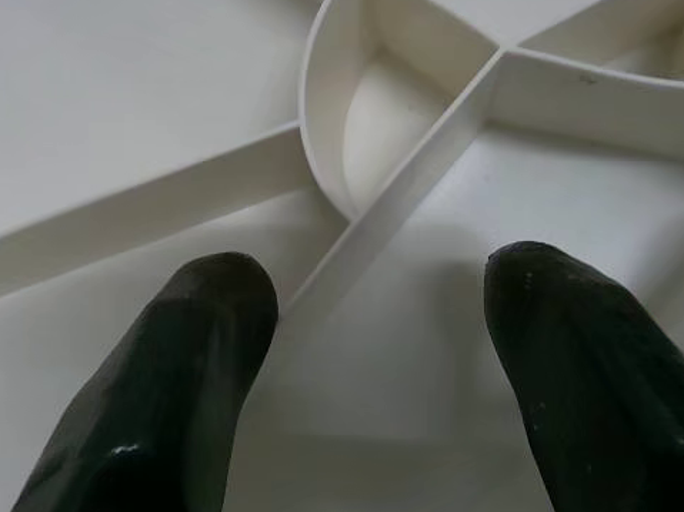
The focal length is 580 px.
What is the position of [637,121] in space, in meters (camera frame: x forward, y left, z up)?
(0.106, -0.054, 0.025)

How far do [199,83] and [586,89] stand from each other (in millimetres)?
83

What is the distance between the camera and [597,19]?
10.4cm

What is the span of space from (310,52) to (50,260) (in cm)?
7.7

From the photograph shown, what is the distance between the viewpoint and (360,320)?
11.8 cm

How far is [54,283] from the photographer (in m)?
0.14

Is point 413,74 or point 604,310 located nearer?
point 604,310

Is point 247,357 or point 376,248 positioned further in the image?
point 376,248

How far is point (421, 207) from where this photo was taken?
12.2 centimetres

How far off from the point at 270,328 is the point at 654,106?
7.6 cm

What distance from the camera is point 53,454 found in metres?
0.06

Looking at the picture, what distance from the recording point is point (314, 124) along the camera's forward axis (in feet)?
0.39

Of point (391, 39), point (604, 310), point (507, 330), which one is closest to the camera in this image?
point (604, 310)

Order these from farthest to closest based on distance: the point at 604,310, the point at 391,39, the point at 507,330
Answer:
the point at 391,39 → the point at 507,330 → the point at 604,310

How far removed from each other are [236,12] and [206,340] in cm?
9.7

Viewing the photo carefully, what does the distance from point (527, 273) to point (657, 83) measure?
39 millimetres

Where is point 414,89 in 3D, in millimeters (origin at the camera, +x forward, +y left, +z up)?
(120, -15, 35)

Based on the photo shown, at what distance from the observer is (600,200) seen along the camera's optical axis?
0.12m

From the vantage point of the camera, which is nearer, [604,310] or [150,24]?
[604,310]

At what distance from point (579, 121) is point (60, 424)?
0.332ft

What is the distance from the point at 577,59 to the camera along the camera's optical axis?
0.363 ft

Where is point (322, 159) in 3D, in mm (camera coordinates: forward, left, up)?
(117, 4, 20)

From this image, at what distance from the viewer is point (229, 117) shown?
0.12 meters
